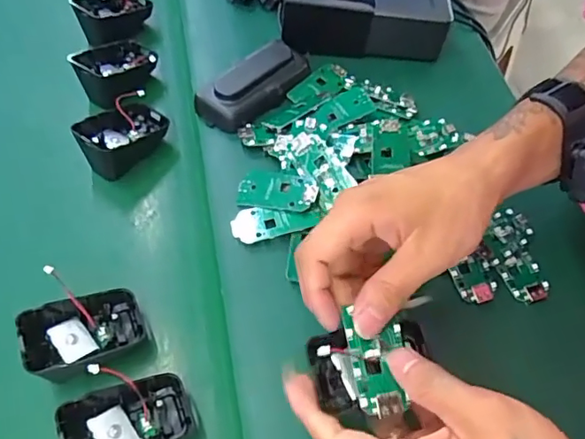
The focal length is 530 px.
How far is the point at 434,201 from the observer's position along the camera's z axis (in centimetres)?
28.2

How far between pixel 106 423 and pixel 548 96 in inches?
13.29

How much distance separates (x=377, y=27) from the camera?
48.6 cm

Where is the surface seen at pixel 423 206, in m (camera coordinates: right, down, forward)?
(0.070, -0.007, 0.281)

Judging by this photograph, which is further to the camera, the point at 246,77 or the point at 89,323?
the point at 246,77

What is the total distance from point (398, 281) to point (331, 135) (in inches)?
6.63

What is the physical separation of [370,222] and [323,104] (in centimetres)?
19.4

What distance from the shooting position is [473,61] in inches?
22.09

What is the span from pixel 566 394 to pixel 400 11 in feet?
1.139

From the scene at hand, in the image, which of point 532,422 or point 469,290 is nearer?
point 532,422

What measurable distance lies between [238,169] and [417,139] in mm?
153

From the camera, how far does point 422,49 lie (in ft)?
1.657

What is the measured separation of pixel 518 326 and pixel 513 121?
0.576ft

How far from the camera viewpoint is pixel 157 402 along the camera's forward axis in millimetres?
329

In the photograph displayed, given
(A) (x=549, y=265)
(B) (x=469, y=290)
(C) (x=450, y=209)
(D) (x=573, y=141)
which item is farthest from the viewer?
(A) (x=549, y=265)

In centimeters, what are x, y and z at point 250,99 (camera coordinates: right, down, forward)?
(-3.6, -10.2, 45.3)

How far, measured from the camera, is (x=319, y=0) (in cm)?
47.4

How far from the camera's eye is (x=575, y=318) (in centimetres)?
39.9

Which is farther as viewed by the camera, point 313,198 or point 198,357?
point 313,198

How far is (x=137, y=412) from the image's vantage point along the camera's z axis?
33.0 cm

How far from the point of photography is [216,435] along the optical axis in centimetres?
34.1

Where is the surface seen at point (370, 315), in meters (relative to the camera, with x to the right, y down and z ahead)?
(0.042, 0.052, 0.287)

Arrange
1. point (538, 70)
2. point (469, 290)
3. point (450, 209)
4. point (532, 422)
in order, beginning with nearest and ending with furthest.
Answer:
point (532, 422) < point (450, 209) < point (469, 290) < point (538, 70)
